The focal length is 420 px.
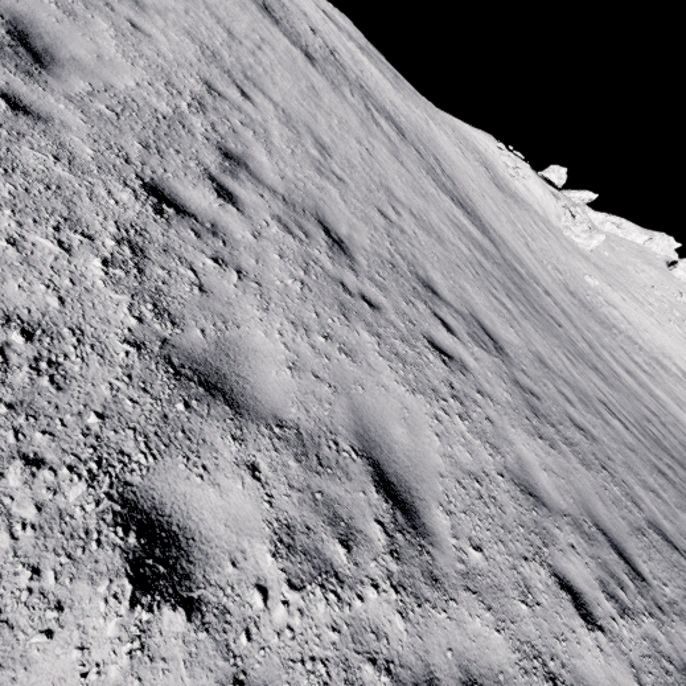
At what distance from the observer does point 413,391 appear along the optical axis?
16.1ft

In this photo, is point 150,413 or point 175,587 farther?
point 150,413

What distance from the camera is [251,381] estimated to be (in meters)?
3.35

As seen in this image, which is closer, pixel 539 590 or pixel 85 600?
pixel 85 600

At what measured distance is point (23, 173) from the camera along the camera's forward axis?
10.5 ft

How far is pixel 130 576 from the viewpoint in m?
2.06

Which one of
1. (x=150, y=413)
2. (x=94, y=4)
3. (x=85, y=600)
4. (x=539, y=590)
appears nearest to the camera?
(x=85, y=600)

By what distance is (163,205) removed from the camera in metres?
4.10

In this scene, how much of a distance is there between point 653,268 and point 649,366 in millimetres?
36246

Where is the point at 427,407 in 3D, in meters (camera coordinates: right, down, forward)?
(0.98, 0.72, 4.89)

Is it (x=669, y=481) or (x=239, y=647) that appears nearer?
(x=239, y=647)

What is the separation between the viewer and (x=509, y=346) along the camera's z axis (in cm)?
907

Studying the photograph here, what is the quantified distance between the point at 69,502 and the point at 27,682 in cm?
66

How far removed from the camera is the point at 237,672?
2.09 m

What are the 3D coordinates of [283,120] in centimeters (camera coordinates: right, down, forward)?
(-123, -465, 856)

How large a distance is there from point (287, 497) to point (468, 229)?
14.6m

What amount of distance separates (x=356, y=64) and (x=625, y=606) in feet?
86.2

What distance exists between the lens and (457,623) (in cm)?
312

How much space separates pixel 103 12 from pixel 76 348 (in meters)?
6.35

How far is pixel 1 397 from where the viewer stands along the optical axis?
218cm

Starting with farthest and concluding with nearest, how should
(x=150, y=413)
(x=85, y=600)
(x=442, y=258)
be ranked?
(x=442, y=258)
(x=150, y=413)
(x=85, y=600)

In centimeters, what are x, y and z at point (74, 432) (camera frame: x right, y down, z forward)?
(-140, 46, 229)

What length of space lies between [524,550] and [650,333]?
4156 cm
